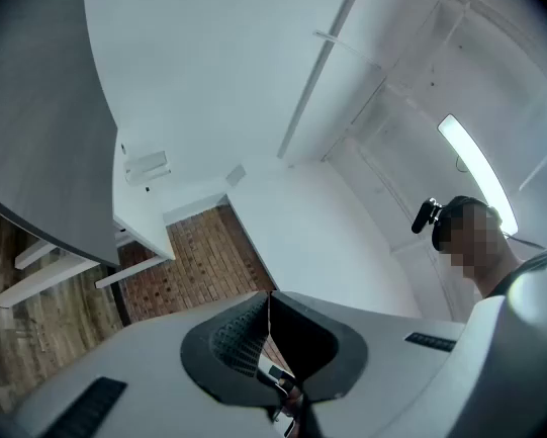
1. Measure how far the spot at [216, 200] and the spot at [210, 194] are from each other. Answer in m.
About 0.119 m
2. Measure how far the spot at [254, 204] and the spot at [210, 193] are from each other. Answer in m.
About 0.415 m
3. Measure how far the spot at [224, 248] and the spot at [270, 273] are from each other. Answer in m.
About 0.462 m
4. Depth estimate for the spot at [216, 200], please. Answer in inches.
About 55.5 in
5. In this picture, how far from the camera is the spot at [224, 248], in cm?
About 131.3 cm
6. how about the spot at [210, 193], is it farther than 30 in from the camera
Yep
